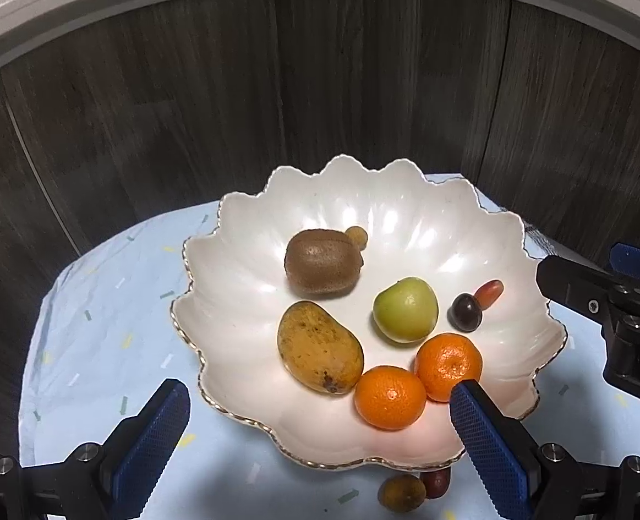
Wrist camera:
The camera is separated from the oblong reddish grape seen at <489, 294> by 25.2 centimetres.
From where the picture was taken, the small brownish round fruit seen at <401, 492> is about 15.8 centimetres away.
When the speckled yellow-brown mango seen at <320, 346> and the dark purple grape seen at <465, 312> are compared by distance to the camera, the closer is the speckled yellow-brown mango.
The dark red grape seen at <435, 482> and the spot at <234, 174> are 56.5 centimetres apart.
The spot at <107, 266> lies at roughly 32.3 centimetres from the camera.
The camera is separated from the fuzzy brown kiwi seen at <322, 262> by 25.5 centimetres.
